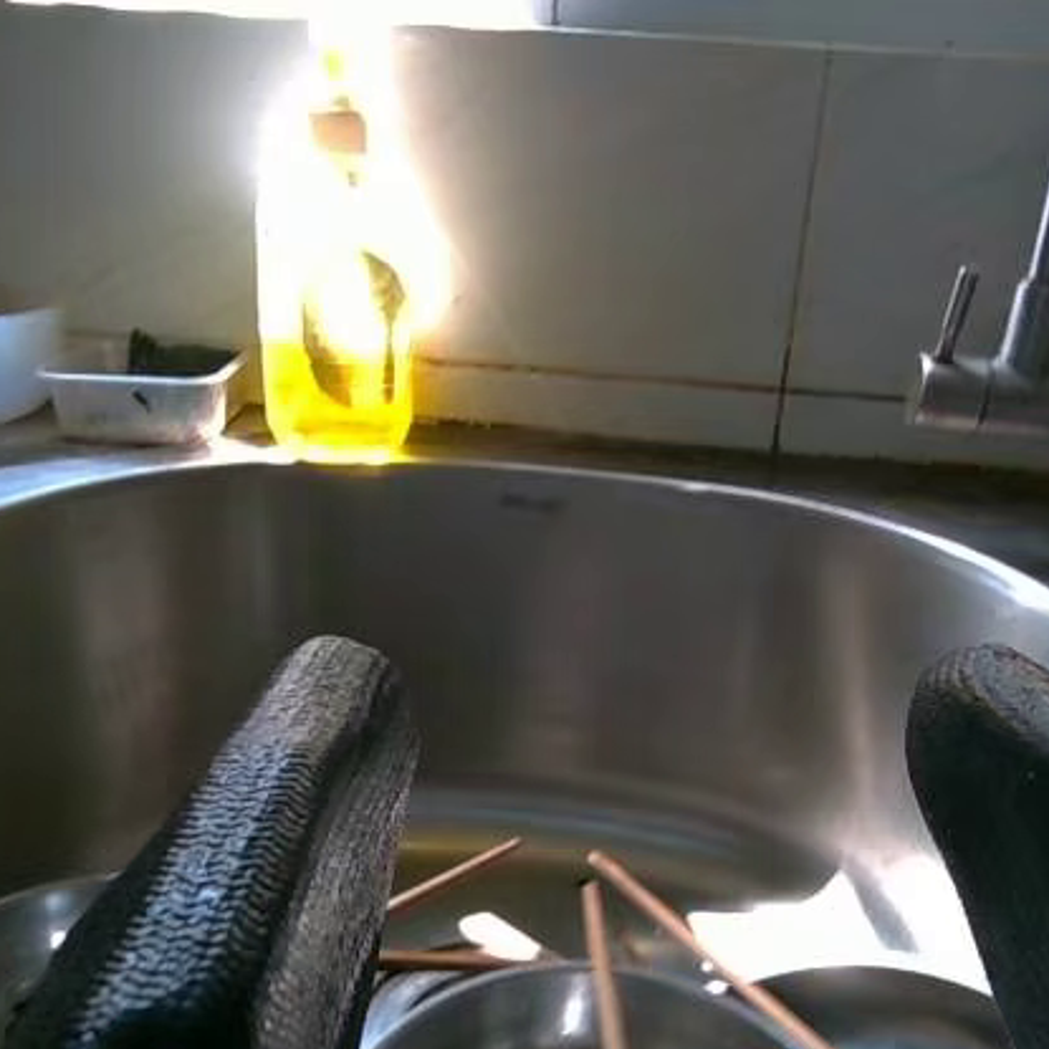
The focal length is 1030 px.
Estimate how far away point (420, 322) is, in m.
0.542
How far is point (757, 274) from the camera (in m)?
0.514
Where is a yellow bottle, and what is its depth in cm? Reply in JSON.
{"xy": [332, 297], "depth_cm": 47.6}
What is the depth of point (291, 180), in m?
0.471
